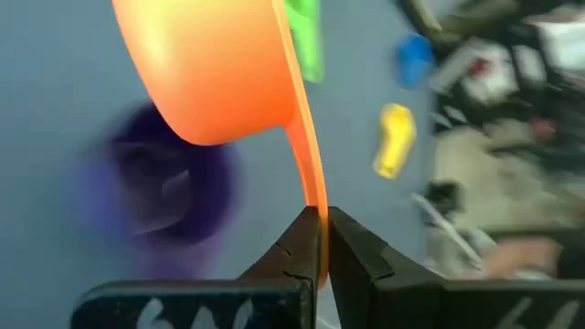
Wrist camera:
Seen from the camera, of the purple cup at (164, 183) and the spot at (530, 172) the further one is the spot at (530, 172).
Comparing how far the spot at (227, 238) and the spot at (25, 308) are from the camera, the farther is the spot at (227, 238).
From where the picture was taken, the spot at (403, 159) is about 0.476 metres away.
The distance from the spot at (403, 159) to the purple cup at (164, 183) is 0.374 metres.
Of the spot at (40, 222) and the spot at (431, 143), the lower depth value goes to the spot at (40, 222).
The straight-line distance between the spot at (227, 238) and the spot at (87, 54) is 0.169 metres.
